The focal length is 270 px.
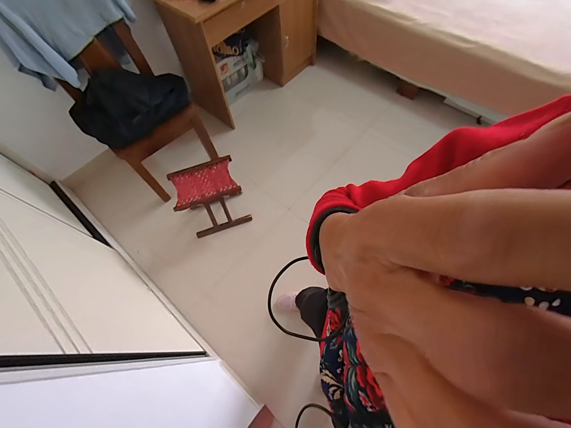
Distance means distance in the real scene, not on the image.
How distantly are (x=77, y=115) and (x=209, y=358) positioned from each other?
1265 mm

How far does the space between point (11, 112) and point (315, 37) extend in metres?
1.793

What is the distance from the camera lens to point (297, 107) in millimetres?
2115

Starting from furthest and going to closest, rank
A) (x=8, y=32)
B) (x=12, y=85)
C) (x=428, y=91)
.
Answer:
(x=428, y=91)
(x=12, y=85)
(x=8, y=32)

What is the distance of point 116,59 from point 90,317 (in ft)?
4.126

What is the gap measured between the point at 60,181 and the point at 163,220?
0.600 metres

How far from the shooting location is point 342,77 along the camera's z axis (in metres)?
2.057

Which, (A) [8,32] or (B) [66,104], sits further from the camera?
(B) [66,104]

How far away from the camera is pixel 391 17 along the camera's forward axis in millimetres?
1658

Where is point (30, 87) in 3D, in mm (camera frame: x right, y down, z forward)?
(-1201, -599, 1308)

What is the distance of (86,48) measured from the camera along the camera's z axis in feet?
4.212

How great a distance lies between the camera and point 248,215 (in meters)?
1.537

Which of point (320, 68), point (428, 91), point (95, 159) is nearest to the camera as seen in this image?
point (95, 159)

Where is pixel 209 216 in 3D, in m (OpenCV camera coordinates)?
(-0.413, 0.014, 1.489)

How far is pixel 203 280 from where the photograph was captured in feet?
4.721

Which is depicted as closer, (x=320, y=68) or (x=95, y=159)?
(x=95, y=159)

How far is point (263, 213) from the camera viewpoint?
1.543m

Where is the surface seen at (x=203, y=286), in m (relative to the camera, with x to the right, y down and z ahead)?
(-0.433, 0.381, 1.427)

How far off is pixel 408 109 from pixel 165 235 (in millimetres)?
1833

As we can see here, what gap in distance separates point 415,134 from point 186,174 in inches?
56.79

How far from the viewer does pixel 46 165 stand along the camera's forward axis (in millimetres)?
1487

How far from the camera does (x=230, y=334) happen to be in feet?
4.514
